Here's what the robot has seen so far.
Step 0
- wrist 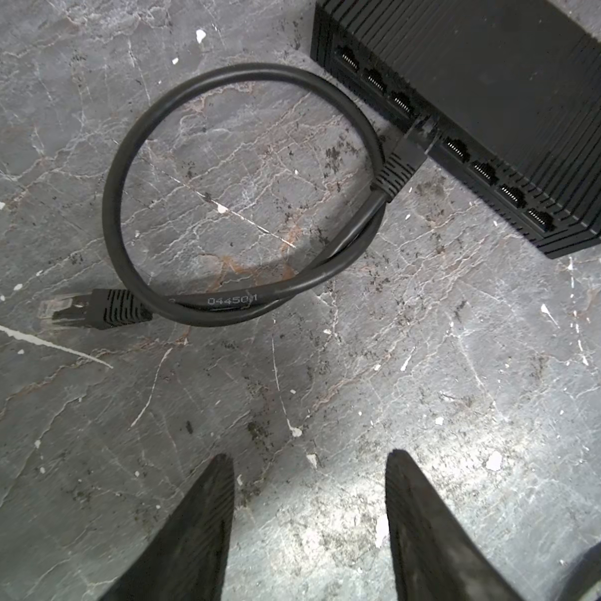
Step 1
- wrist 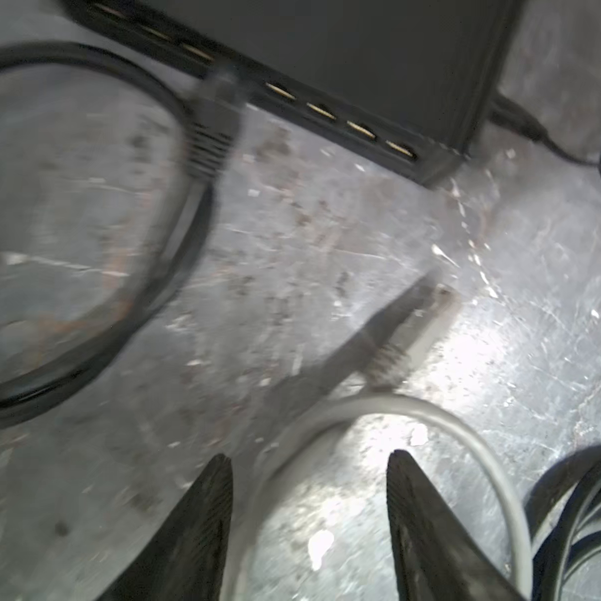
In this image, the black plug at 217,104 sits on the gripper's left.
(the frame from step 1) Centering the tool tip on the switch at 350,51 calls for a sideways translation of 1.3 centimetres to the right.
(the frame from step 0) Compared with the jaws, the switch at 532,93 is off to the right.
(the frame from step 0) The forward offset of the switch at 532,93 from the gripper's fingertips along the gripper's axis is 8.6 centimetres.
